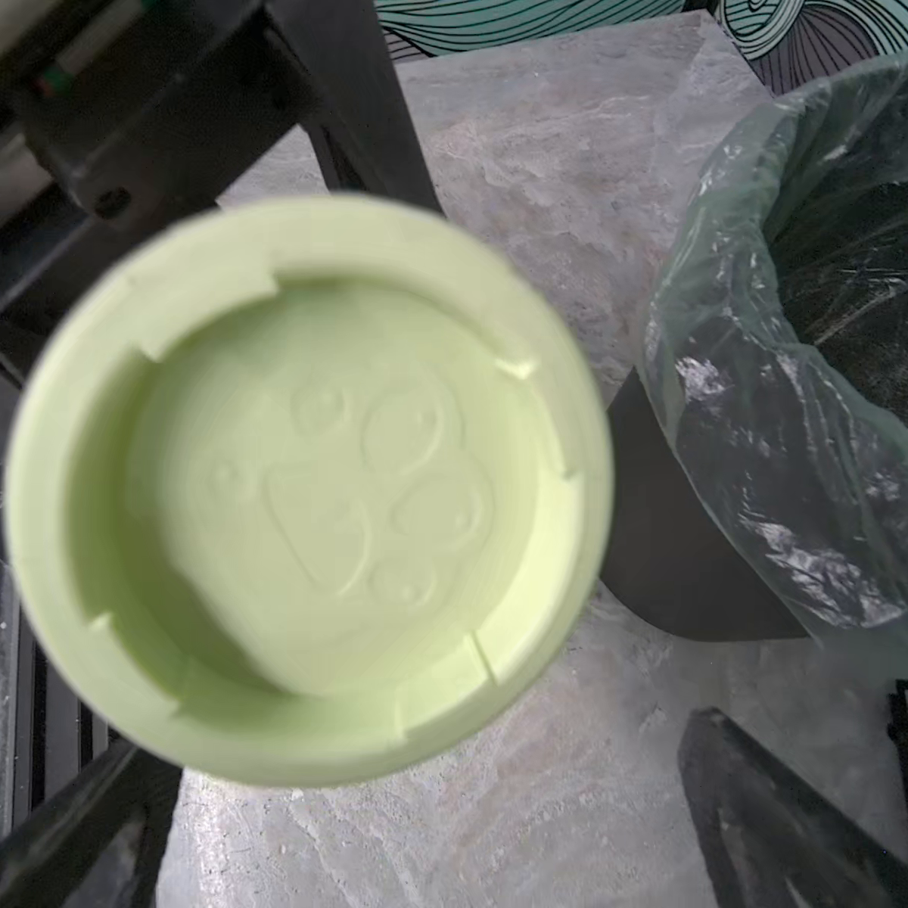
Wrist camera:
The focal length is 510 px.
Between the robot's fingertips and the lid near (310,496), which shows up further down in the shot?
the robot's fingertips
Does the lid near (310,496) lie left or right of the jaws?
left
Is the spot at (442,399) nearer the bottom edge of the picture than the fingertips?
no
